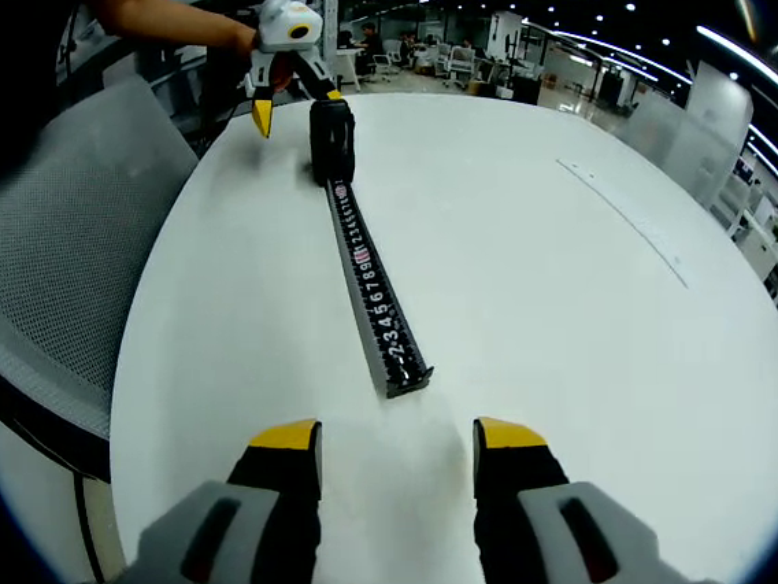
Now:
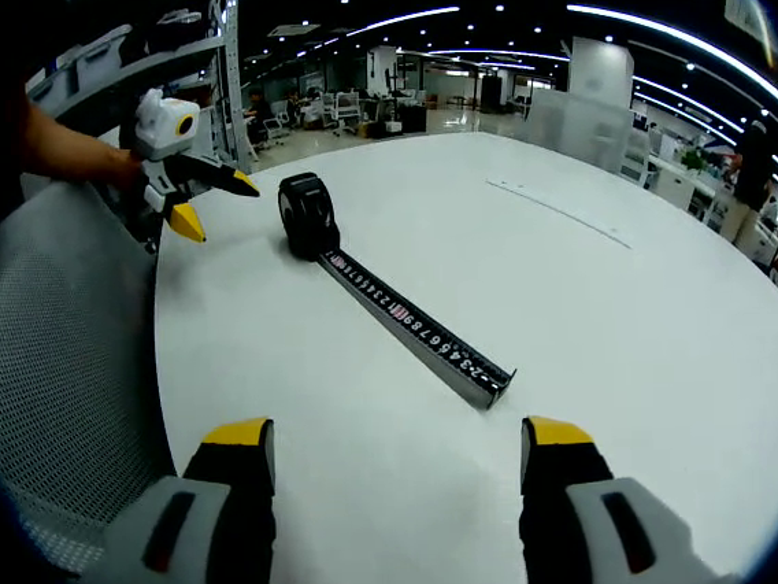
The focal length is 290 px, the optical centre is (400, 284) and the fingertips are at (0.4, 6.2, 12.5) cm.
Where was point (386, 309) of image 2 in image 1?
[352, 248]
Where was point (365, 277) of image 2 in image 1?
[353, 212]
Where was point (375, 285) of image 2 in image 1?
[357, 222]
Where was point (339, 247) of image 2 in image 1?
[350, 178]
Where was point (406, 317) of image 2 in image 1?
[364, 263]
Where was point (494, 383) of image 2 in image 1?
[406, 372]
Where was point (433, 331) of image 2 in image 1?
[380, 286]
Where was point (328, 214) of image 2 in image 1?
[344, 141]
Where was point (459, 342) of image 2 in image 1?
[397, 308]
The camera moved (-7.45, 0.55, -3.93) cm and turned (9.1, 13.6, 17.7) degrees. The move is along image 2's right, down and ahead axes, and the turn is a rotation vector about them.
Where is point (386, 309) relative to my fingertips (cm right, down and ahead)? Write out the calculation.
Same point in image 1: (352, 248)
Lens distortion: small
Corrected for the turn = (352, 248) rotated by (-9.1, -13.6, -17.7) degrees = (276, 321)
Disparity in x = 276 - 386 = -110 px
Pixels from centre = 276 - 400 = -124 px
Depth = (focal length * move right - pixels from centre * move ahead) / disparity = (290 * (-7.45) - (-124) * (-3.93)) / (-110) = (-2160.5 - 487.32) / (-110) = -2647.82 / (-110) = 24.1 cm
Right of the camera = (x - centre x) * depth / focal length = (386 - 400) * 24.1 / 290 = -1.2 cm
Down from the camera = (y - centre y) * depth / focal length = (309 - 284) * 24.1 / 290 = 2.1 cm
Offset = (right, down, depth) - fingertips = (-1.2, 2.1, 24.1) - (0.4, 6.2, 12.5) = (-1.6, -4.1, 11.6) cm
Between the fingers? no
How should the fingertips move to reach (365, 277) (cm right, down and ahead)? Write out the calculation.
Same point in image 1: (353, 212)
Lens distortion: small
Corrected for the turn = (353, 212) rotated by (-9.1, -13.6, -17.7) degrees = (267, 285)
Disparity in x = 267 - 365 = -98 px
Pixels from centre = 267 - 400 = -133 px
Depth = (focal length * move right - pixels from centre * move ahead) / disparity = (290 * (-7.45) - (-133) * (-3.93)) / (-98) = (-2160.5 - 522.69) / (-98) = -2683.19 / (-98) = 27.4 cm
Right of the camera = (x - centre x) * depth / focal length = (365 - 400) * 27.4 / 290 = -3.3 cm
Down from the camera = (y - centre y) * depth / focal length = (277 - 284) * 27.4 / 290 = -0.7 cm
Offset = (right, down, depth) - fingertips = (-3.3, -0.7, 27.4) - (0.4, 6.2, 12.5) = (-3.7, -6.9, 14.9) cm
Between the fingers? no
